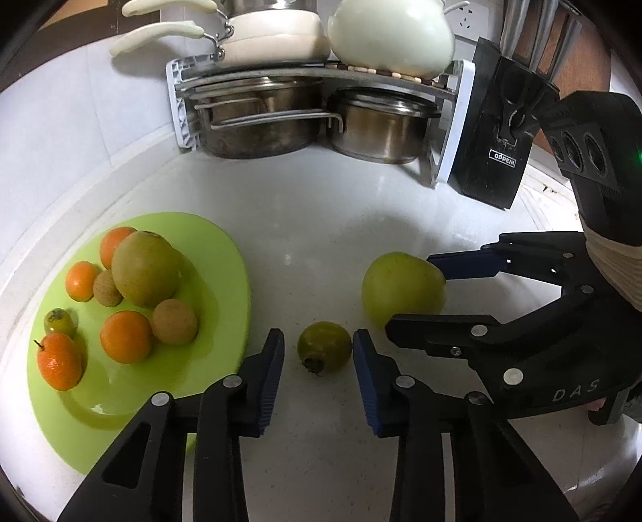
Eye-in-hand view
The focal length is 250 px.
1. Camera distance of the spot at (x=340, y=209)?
It's 23.0cm away.
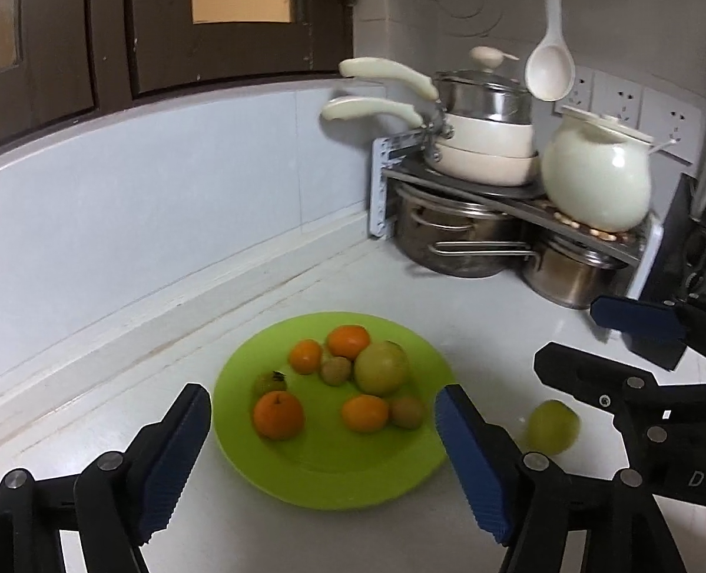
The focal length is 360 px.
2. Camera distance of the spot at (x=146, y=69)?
It's 28.9cm away.
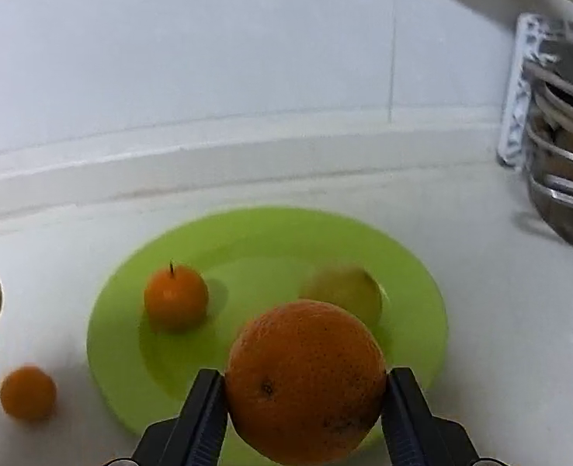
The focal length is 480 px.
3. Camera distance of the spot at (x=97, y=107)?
It's 39.8cm away.
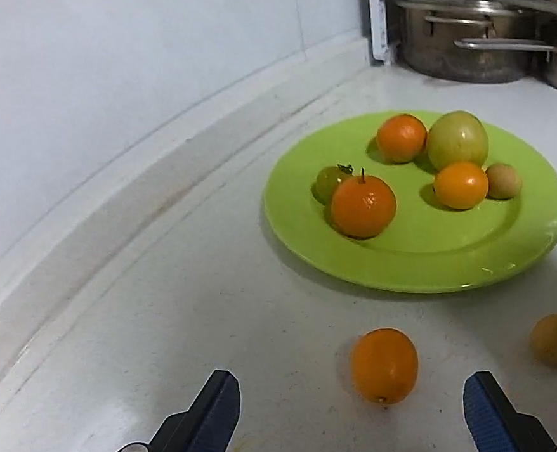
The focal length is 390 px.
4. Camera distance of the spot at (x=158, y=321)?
It's 23.8cm away.
